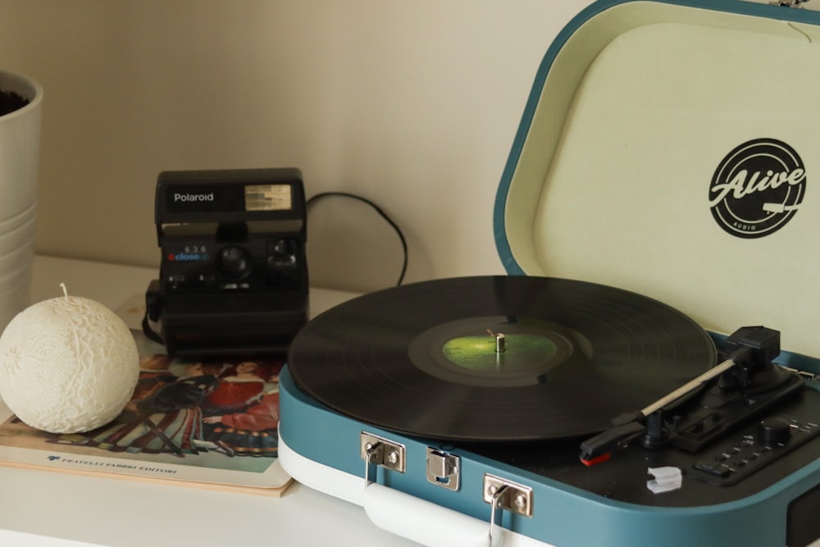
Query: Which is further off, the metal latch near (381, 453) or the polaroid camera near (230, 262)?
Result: the polaroid camera
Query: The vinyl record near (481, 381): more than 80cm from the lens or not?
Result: yes
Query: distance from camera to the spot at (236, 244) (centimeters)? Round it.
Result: approximately 123cm
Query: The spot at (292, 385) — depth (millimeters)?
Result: approximately 1057mm
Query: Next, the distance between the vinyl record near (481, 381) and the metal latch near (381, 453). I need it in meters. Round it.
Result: approximately 0.09m
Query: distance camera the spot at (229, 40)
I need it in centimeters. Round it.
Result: approximately 140cm
